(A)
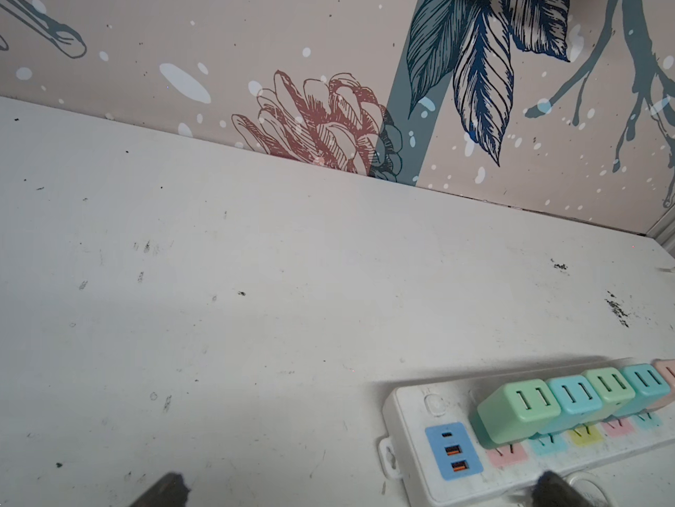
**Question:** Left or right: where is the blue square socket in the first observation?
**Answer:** right

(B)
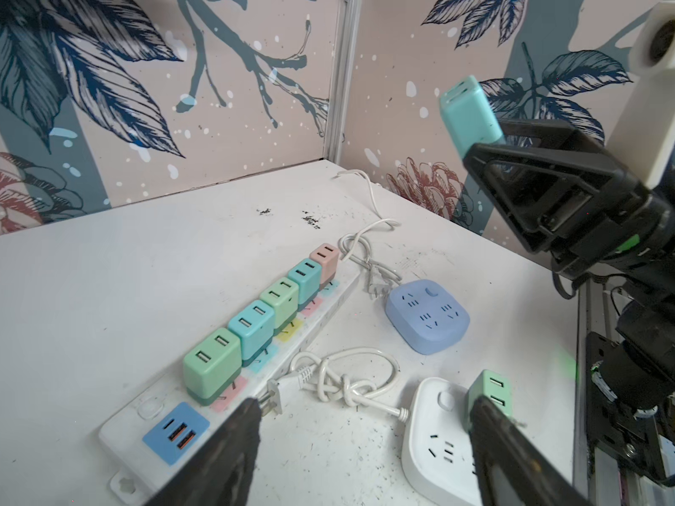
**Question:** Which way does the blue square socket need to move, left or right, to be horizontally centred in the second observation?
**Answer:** right

